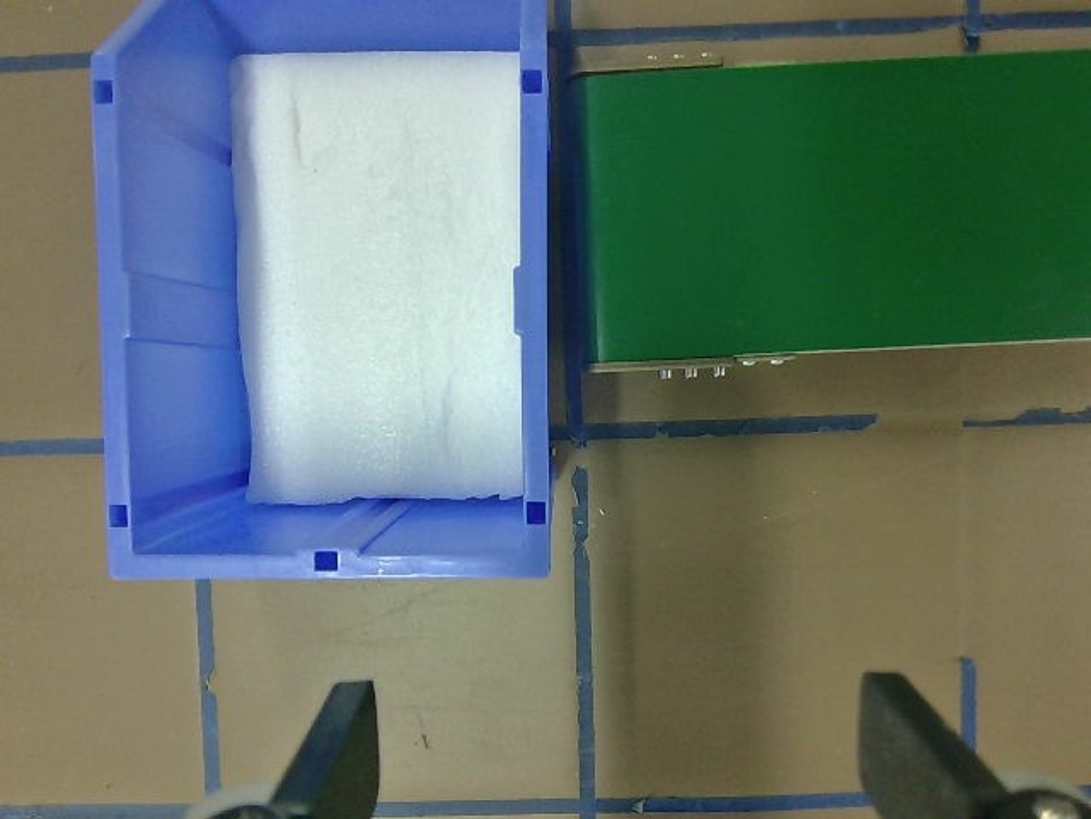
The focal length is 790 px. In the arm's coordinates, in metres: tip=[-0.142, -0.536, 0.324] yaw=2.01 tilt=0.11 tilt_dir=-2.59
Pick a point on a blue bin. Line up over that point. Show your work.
Blue bin: at (179, 516)
Going straight down, the gripper lands at: (581, 500)
Offset right in the picture: about -0.204 m
Offset up in the picture: about 0.006 m (measured parallel to the ground, though from here the point appears below the landing spot)
Picture right, in the arm's axes = (cos(yaw), sin(yaw)) = (cos(2.01), sin(2.01)) = (-0.425, 0.905)
Picture up, in the arm's axes = (-sin(yaw), cos(yaw)) = (-0.905, -0.425)
Move = offset right * picture right + offset up * picture up = -0.204 * (-0.425, 0.905) + 0.006 * (-0.905, -0.425) = (0.081, -0.187) m
Goal = tip + move = (-0.142, -0.536) + (0.081, -0.187) = (-0.061, -0.723) m
Distance to move = sqrt(0.081^2 + (-0.187)^2) = 0.204 m
Lined up before moving (within 0.02 m)? 0.204 >= 0.02, so no
